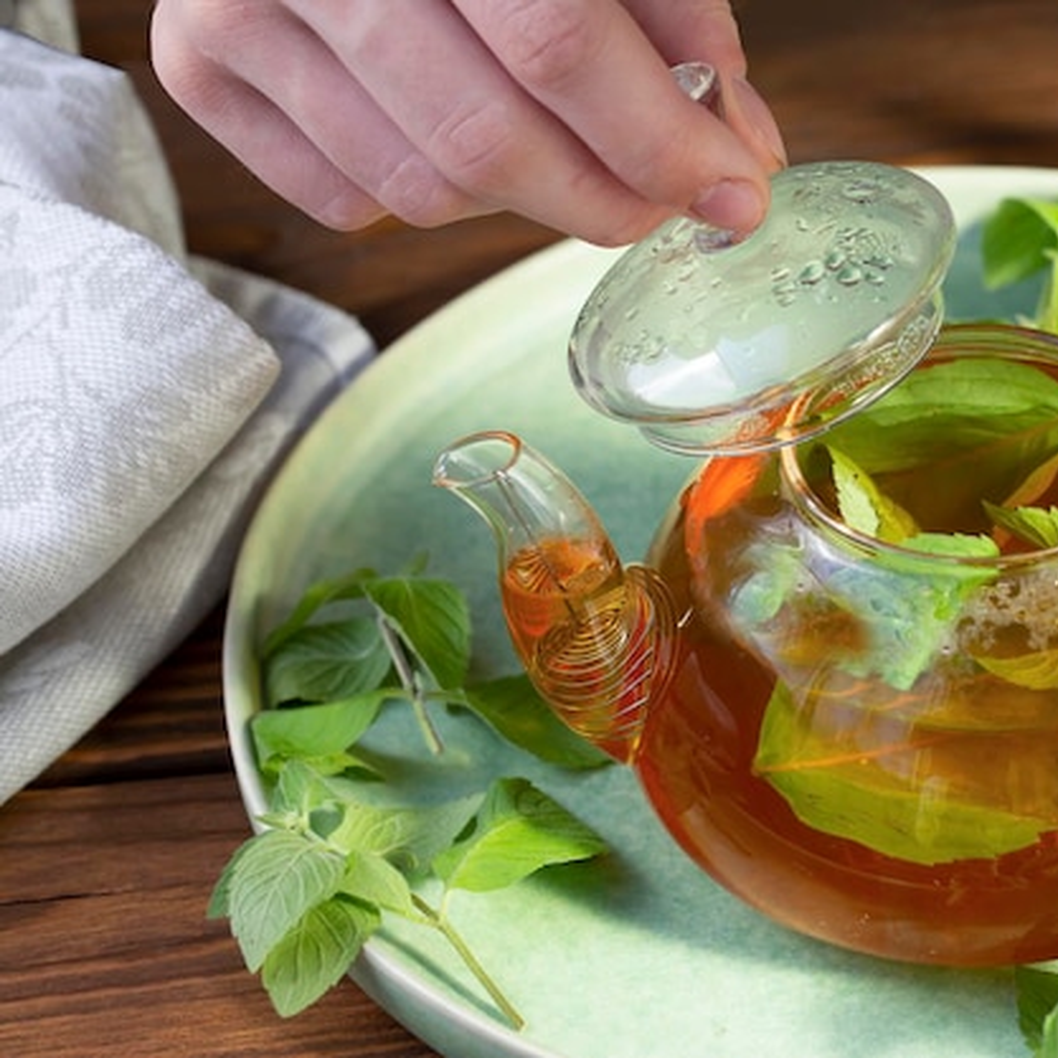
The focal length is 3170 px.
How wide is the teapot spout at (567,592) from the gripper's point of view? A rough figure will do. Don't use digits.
three centimetres

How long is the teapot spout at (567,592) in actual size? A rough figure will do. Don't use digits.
six centimetres

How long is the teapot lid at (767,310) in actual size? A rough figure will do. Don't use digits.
seven centimetres

